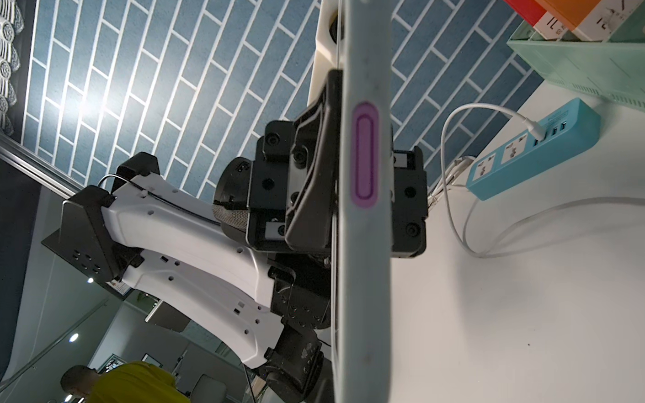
i need the depth for the spot at column 195, row 152
Give it in cm. about 69.0 cm
Roughly how far is the spot at column 122, row 173 from the spot at column 195, row 152 in the actual scene? Give it in cm. about 31.1 cm
Estimate the true distance between the spot at column 287, row 180 and the spot at column 477, row 20. Give it in cm. about 51.0 cm
Depth to the spot at column 587, row 15, please. Give it in cm. about 25.1 cm
